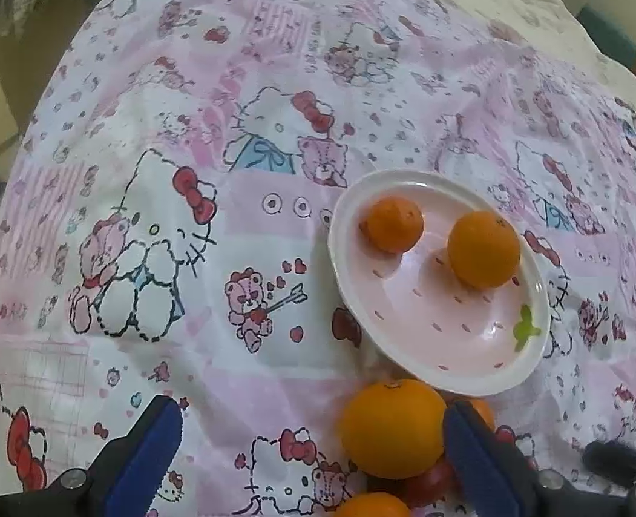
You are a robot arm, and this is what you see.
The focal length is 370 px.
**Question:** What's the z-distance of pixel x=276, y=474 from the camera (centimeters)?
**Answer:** 18.1

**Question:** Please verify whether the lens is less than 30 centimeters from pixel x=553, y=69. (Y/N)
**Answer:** N

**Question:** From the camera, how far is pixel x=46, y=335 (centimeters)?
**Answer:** 18.1

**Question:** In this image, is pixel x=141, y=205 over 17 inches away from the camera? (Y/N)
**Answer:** N

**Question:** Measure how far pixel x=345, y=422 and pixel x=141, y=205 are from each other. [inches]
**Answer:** 7.4

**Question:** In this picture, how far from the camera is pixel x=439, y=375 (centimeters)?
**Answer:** 22.0

